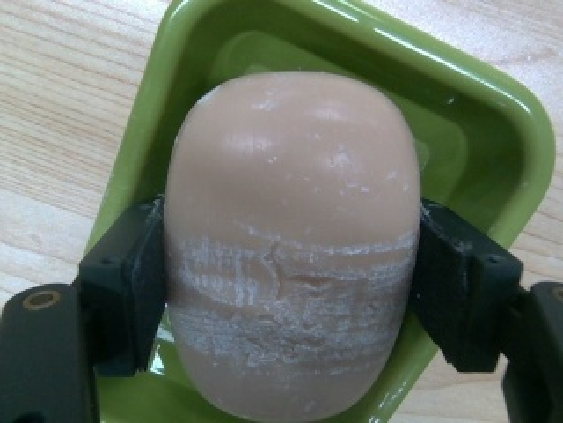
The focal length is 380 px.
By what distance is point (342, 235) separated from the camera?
73 millimetres

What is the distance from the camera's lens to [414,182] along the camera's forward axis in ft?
0.264

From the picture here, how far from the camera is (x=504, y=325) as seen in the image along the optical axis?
0.241ft

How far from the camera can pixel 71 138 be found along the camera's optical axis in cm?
11.5

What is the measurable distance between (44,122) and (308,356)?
4.08 inches

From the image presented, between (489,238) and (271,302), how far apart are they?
0.148ft

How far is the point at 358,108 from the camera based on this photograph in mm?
74

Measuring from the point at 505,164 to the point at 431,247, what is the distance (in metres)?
0.030

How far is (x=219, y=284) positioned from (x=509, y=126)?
71mm

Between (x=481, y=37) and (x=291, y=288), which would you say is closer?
(x=291, y=288)

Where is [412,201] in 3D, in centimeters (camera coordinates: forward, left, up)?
(8.0, -2.7, 0.2)

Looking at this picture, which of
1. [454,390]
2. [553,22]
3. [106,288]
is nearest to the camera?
[106,288]

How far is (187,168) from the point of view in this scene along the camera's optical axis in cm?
7.4

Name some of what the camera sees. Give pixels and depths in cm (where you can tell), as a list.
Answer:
- green dish (470, 113)
- pink soap bar (294, 219): 7.2 cm

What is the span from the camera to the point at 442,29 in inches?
4.35

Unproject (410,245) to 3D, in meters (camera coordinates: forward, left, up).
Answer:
(0.082, -0.027, -0.007)

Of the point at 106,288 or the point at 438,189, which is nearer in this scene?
the point at 106,288

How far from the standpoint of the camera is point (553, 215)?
12.7 cm
